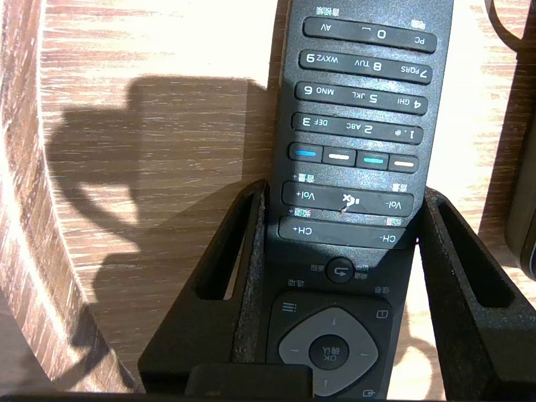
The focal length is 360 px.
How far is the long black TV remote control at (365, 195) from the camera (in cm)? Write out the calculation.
Actual span ≈ 4.1 cm
Edge pixels: (270, 184), (421, 202)
Apparent span = √((421 - 270)² + (202 - 184)²) = 152 px
Distance = focal length × actual span / apparent span = 360 × 4.1 / 152 = 9.7 cm
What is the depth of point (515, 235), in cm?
15.0
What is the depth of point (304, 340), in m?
0.10
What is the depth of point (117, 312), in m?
0.14
